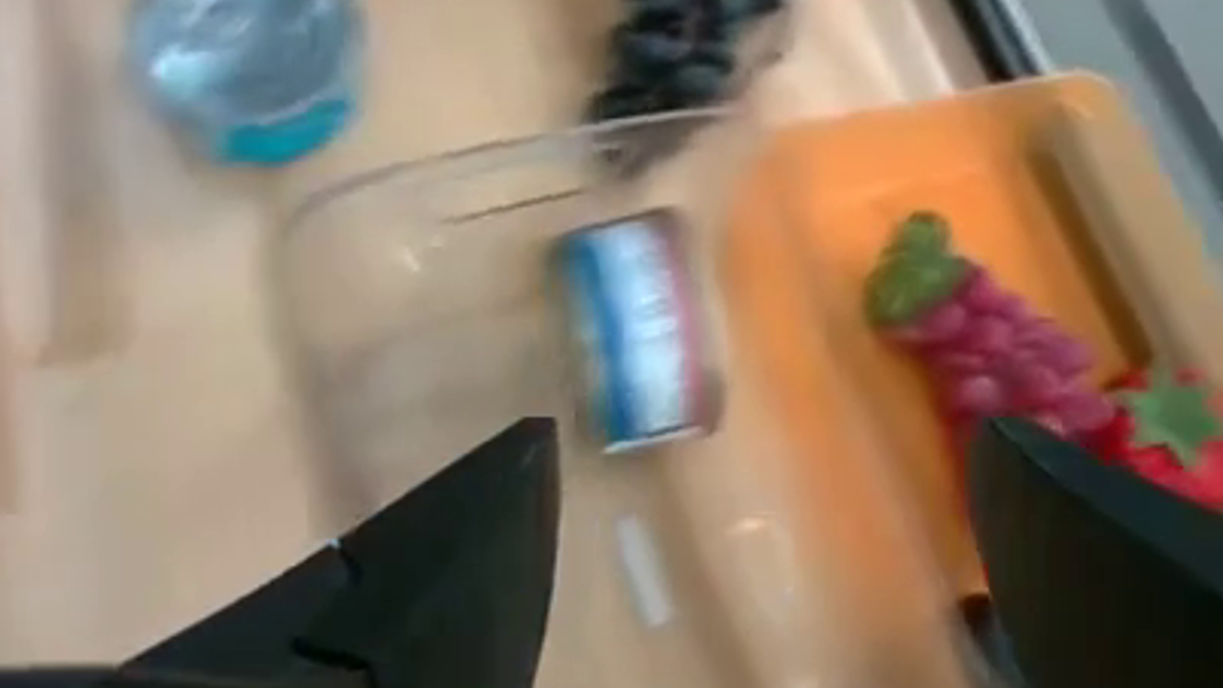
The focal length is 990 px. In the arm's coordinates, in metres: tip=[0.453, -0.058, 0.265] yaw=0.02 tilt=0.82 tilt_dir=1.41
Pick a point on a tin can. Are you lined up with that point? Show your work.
Tin can: pixel (625, 275)
Spot straight below the gripper: (577, 674)
Error right in the image ~ 0.002 m
Error up in the image ~ 0.115 m
Image right, in the arm's axes = (cos(yaw), sin(yaw)) = (cos(0.02), sin(0.02)) = (1.000, 0.020)
Image up, in the arm's axes = (-sin(yaw), cos(yaw)) = (-0.020, 1.000)
Move = error right * image right + error up * image up = 0.002 * (1.000, 0.020) + 0.115 * (-0.020, 1.000) = (0.000, 0.115) m
Target = tip + move = (0.453, -0.058) + (0.000, 0.115) = (0.453, 0.057) m
Length of the move = sqrt(0.000**2 + 0.115**2) = 0.115 m
Lined up (within 0.02 m)? 0.115 >= 0.02, so no
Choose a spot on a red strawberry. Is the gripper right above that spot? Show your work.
Red strawberry: pixel (1166, 439)
Spot straight below the gripper: (577, 674)
Error right in the image ~ 0.220 m
Error up in the image ~ 0.084 m
Image right, in the arm's axes = (cos(yaw), sin(yaw)) = (cos(0.02), sin(0.02)) = (1.000, 0.020)
Image up, in the arm's axes = (-sin(yaw), cos(yaw)) = (-0.020, 1.000)
Move = error right * image right + error up * image up = 0.220 * (1.000, 0.020) + 0.084 * (-0.020, 1.000) = (0.218, 0.088) m
Target = tip + move = (0.453, -0.058) + (0.218, 0.088) = (0.671, 0.030) m
Length of the move = sqrt(0.218**2 + 0.088**2) = 0.235 m
Lined up (within 0.02 m)? 0.235 >= 0.02, so no
